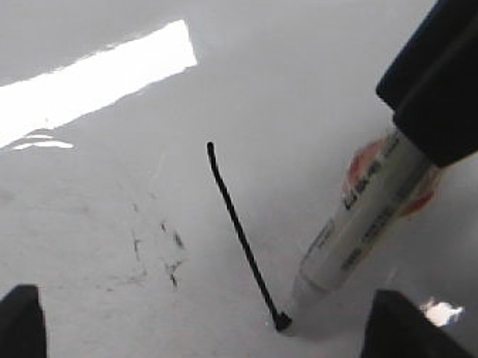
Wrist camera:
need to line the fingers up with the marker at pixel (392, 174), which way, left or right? right
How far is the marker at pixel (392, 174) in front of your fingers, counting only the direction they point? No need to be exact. approx. 96 mm
